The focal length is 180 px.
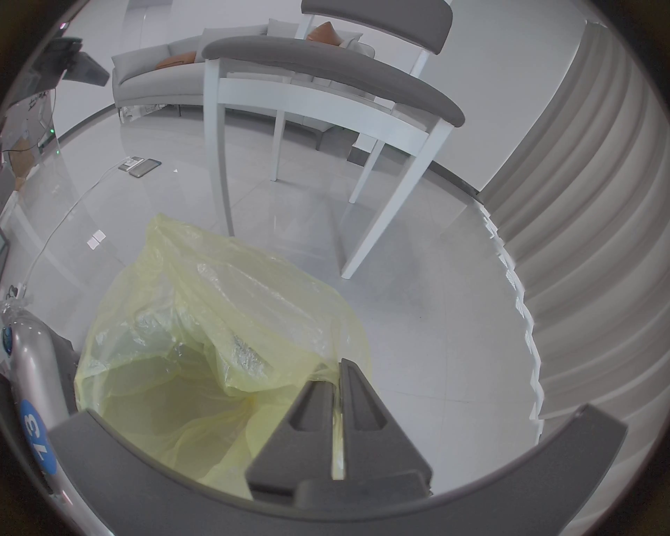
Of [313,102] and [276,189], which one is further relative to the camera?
[276,189]

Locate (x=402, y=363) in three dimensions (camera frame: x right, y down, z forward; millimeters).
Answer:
(173, 244, 418)

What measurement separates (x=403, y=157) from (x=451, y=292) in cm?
135.5

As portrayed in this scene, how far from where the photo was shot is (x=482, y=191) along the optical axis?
4.596ft

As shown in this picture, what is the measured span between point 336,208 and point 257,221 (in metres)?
0.304

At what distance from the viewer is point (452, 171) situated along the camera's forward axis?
1.408 m

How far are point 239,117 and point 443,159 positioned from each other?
1.756 meters

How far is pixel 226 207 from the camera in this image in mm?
352

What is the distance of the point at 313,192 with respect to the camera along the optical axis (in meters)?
0.696

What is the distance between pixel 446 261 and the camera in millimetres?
715

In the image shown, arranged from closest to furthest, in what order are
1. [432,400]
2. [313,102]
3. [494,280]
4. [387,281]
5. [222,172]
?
[313,102], [222,172], [432,400], [387,281], [494,280]

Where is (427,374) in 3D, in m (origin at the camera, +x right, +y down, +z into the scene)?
(0.251, 0.287, 0.417)

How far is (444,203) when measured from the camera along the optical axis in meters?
1.095

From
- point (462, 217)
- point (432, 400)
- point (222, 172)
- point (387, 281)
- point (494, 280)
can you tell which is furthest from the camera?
point (462, 217)

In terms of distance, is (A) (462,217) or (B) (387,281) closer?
(B) (387,281)

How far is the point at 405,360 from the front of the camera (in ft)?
1.394

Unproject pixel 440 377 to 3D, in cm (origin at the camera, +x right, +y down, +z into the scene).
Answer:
(29.9, 30.7, 42.2)

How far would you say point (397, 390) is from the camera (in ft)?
1.232

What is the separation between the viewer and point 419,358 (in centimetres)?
43.9

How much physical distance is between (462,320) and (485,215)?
1385mm

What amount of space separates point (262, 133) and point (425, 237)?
1.125 metres

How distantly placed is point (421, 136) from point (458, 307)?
603mm

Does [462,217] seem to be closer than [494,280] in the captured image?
No
